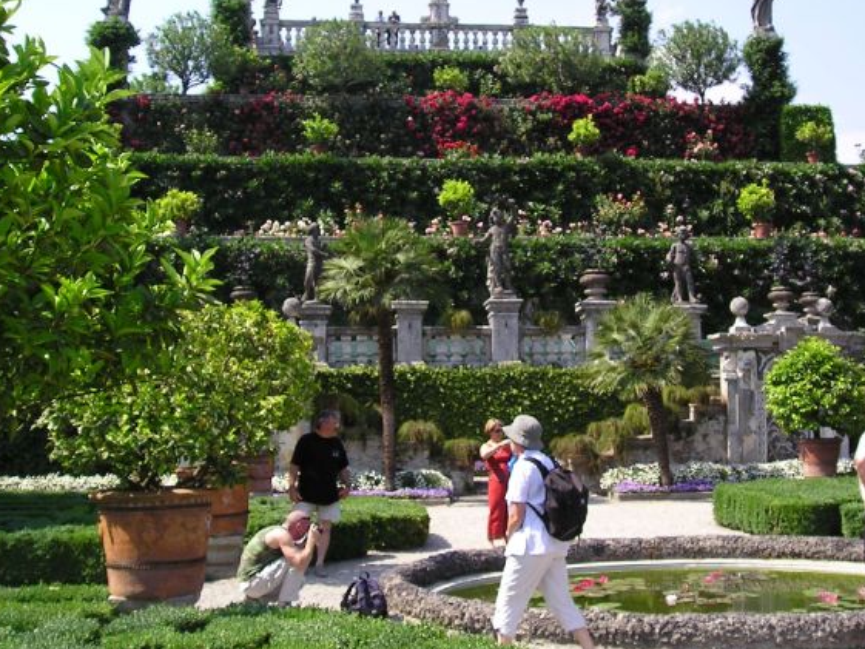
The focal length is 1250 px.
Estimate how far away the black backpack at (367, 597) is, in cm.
821.1
